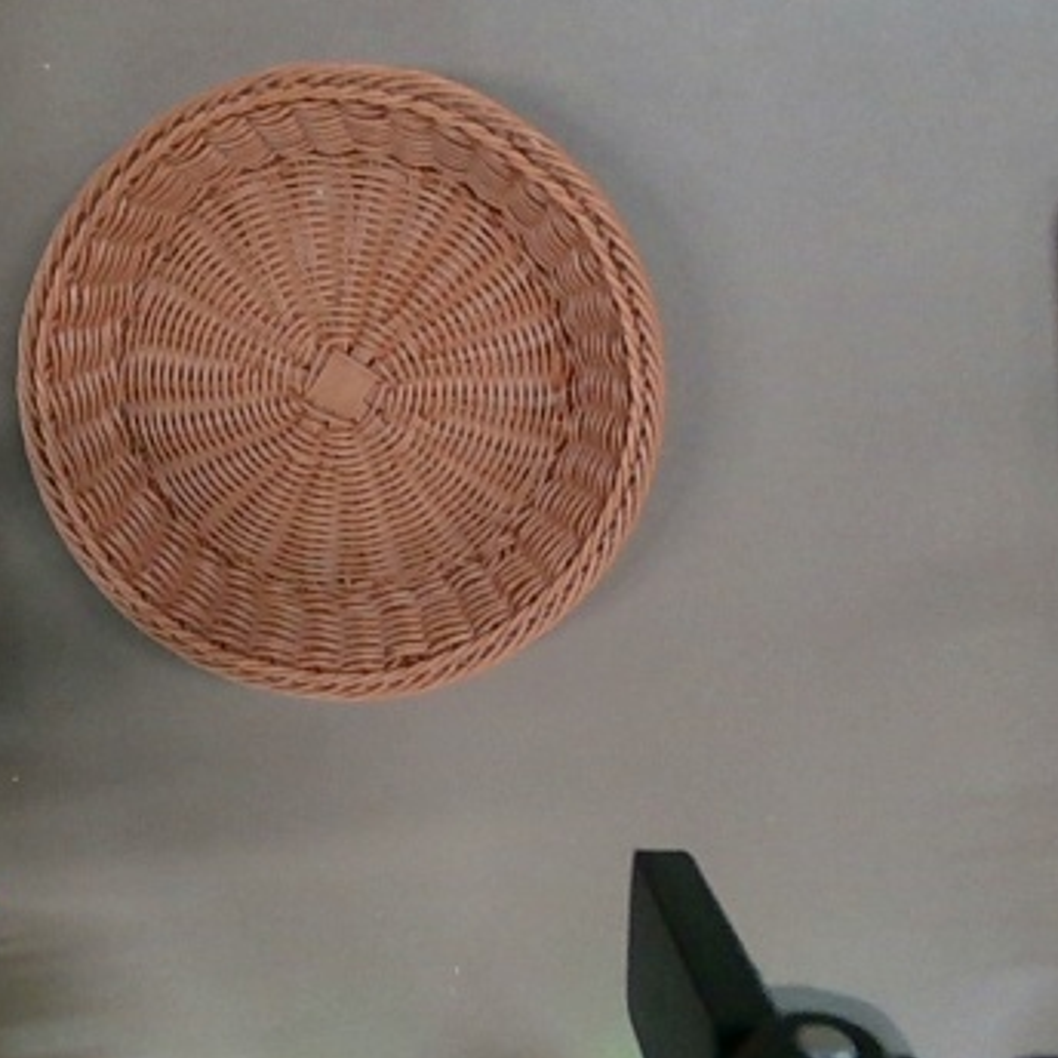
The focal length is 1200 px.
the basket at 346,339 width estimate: 29 cm
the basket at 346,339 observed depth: 57 cm
